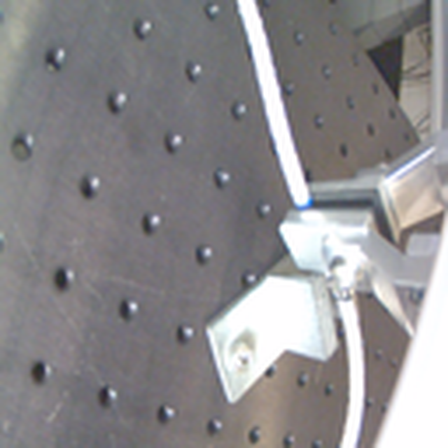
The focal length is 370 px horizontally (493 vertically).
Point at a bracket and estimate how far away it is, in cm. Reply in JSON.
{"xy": [264, 337], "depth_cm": 15.6}
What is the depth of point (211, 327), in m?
0.142
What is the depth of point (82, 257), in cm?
11.4
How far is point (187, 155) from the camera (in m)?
0.138
